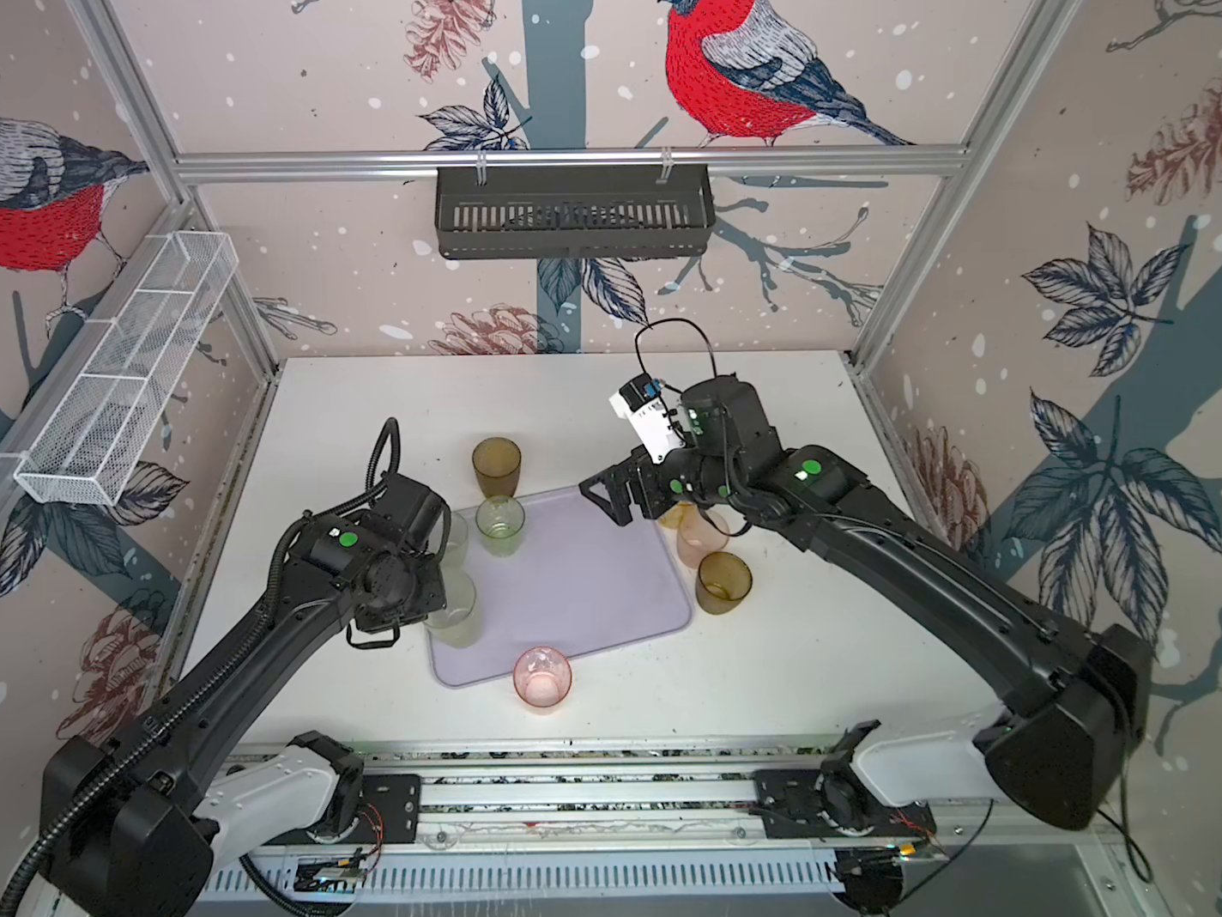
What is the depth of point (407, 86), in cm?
88.1
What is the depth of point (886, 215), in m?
1.037
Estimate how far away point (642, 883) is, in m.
0.702
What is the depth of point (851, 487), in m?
0.529
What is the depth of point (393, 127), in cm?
92.9
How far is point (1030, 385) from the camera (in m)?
0.829
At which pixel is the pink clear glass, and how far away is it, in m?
(542, 679), 0.838 m
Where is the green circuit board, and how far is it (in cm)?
(350, 875), 70.6 cm
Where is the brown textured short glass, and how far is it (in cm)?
(722, 580), 89.9 cm
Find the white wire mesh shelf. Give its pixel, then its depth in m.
(89, 445), 0.715 m
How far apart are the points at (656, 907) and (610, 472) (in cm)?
49.4
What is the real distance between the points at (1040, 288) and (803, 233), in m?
0.356
